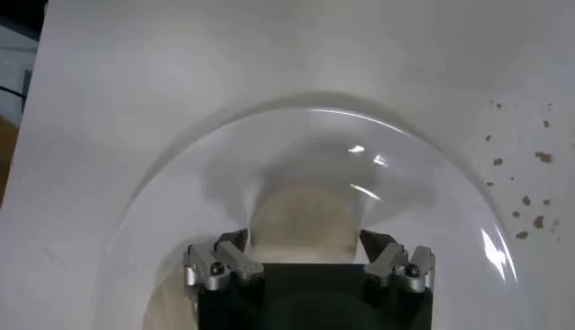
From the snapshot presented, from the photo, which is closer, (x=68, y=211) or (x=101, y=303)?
(x=101, y=303)

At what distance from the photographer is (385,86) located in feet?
0.84

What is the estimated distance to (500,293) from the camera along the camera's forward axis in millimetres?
237

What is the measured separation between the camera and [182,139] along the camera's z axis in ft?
0.82

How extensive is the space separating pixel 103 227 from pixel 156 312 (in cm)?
8.2

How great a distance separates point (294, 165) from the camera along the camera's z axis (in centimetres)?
23.9

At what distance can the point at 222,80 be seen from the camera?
0.25 m

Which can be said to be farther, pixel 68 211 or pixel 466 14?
pixel 466 14

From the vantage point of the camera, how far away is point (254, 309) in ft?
0.42

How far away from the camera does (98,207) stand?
0.794 ft

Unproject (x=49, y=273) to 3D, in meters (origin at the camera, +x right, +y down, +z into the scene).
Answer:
(-0.196, 0.087, 0.237)

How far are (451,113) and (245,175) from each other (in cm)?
18.6

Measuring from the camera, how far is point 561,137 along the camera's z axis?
0.841ft

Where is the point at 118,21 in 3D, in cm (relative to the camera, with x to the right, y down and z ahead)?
(-15.1, -12.7, 25.5)

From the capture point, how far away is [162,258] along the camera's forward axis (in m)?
0.23

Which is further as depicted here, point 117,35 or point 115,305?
point 117,35

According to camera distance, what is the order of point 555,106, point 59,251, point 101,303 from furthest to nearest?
point 555,106, point 59,251, point 101,303

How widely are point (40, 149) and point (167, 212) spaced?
0.416 feet

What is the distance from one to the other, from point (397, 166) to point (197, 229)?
17.0cm

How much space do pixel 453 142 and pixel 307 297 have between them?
196mm

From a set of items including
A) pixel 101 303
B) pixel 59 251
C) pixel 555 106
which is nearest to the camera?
pixel 101 303

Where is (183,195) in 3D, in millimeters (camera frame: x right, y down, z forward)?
(-83, 23, 228)

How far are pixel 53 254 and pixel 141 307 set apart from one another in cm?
8.8
